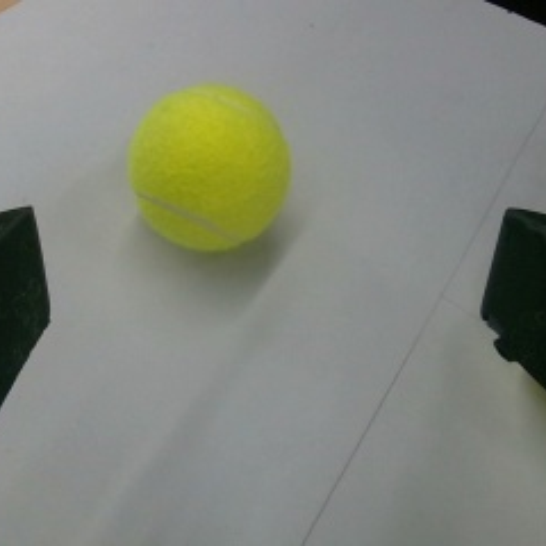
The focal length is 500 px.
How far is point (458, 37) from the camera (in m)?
0.325
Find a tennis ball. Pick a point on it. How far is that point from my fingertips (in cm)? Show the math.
Where the fingertips would meet: at (255, 251), depth ≈ 10.8 cm
Tennis ball: at (208, 146), depth ≈ 17.3 cm
Forward = object depth − fingertip depth = 17.3 − 10.8 = 6.5 cm
Right of the fingertips ≈ -1.4 cm
Down from the fingertips ≈ -3.9 cm
Total distance = √(forward² + right² + down²) = √(6.5² + (-1.4)² + (-3.9)²) = 7.7 cm
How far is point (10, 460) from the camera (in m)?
0.172
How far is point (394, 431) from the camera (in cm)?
19.0
